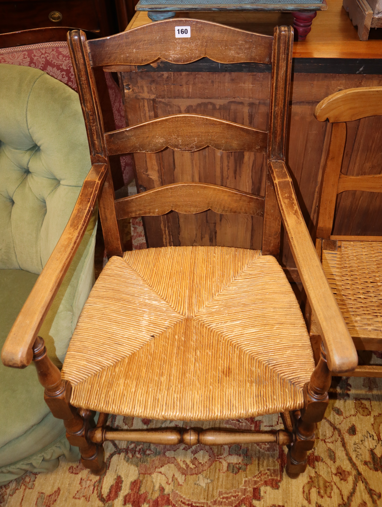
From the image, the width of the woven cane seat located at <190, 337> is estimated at 0.52m.
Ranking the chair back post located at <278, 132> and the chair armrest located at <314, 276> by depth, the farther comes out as the chair back post.
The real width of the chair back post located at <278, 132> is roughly 0.04m.
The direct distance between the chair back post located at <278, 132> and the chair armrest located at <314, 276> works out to 0.37m.
